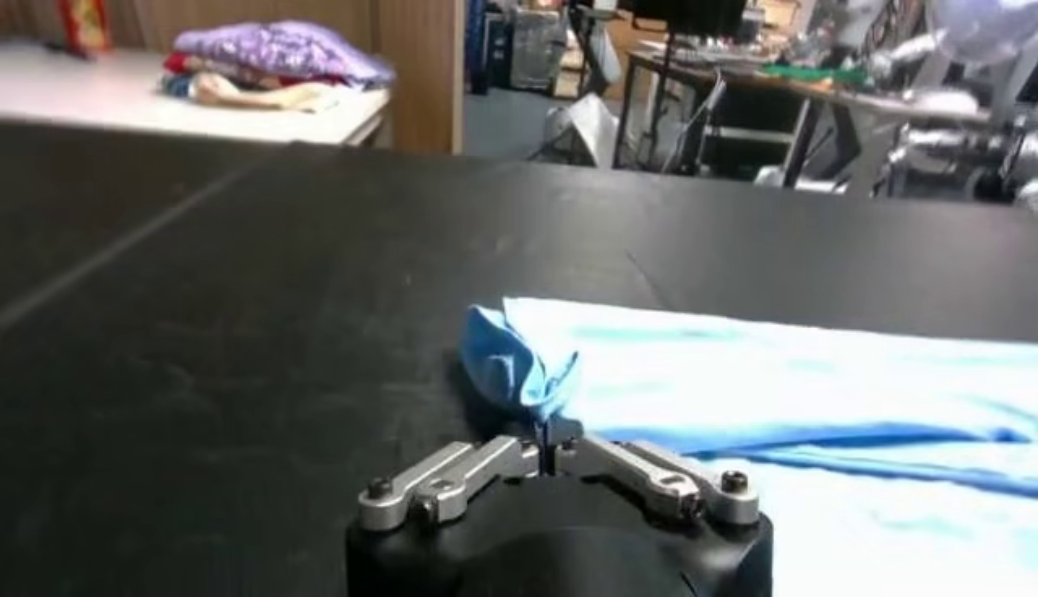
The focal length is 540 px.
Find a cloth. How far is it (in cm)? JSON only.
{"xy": [289, 49], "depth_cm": 71.6}
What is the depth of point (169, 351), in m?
0.247
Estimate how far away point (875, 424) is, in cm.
25.8
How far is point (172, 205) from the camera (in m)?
0.395
